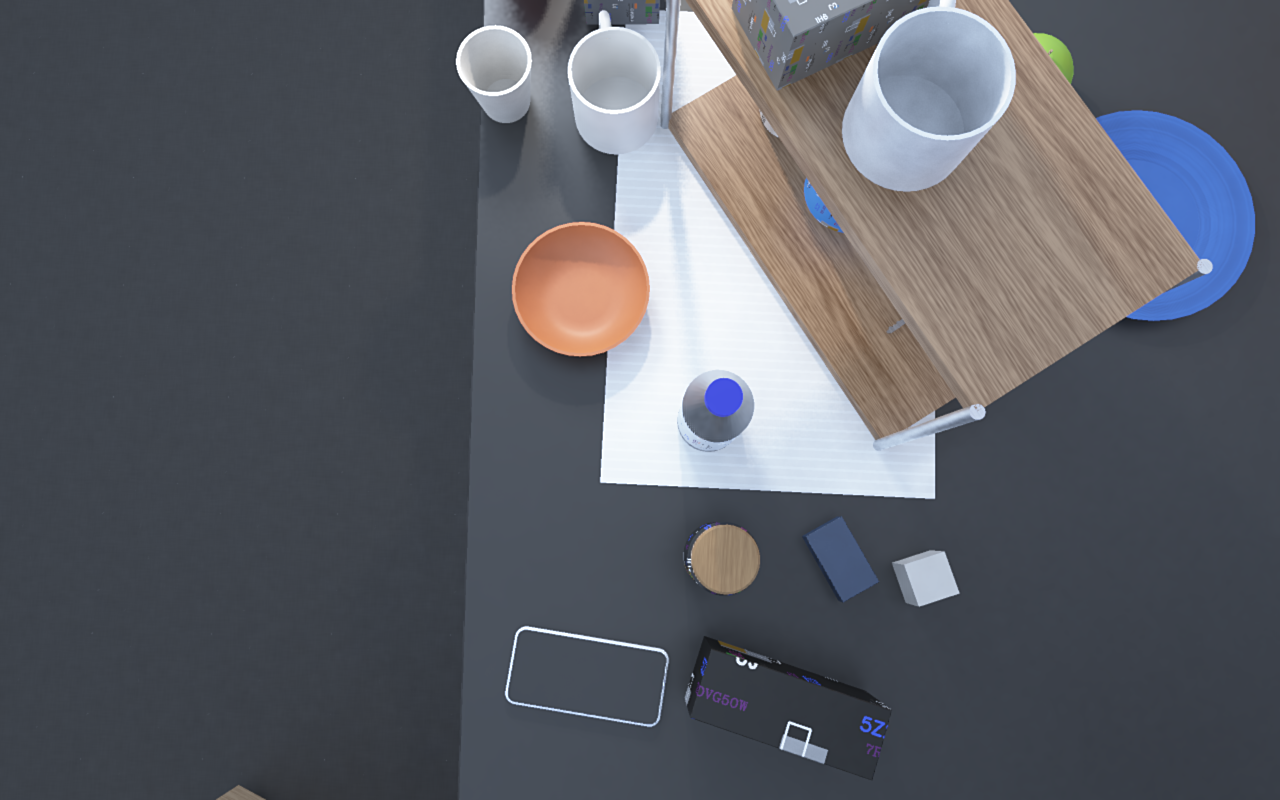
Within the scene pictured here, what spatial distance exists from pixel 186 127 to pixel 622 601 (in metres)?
1.32

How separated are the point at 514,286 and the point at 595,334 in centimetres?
9.2

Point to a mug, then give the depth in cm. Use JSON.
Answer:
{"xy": [930, 92], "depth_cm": 63.7}

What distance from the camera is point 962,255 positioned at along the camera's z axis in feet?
2.04

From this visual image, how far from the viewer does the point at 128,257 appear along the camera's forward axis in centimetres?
156.9

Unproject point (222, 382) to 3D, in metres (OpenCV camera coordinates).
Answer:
(-0.735, -0.031, 1.537)

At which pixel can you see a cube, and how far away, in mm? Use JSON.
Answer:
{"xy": [925, 578], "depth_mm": 802}

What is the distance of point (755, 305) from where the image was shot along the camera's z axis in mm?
878

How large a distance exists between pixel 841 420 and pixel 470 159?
3.296 feet

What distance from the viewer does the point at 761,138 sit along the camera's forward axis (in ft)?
2.90

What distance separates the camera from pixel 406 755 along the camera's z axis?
1.45 metres

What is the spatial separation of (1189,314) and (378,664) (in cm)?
127.0

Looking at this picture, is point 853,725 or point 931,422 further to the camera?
point 853,725

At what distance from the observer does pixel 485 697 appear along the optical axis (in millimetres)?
825

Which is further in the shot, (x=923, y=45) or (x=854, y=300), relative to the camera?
(x=854, y=300)

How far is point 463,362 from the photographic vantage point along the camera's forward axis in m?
1.54

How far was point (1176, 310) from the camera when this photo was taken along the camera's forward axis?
2.825 feet

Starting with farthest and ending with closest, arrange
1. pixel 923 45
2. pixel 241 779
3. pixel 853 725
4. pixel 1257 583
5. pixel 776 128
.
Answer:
pixel 241 779, pixel 1257 583, pixel 853 725, pixel 776 128, pixel 923 45

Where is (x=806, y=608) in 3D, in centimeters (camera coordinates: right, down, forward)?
(16.0, 20.0, 83.7)
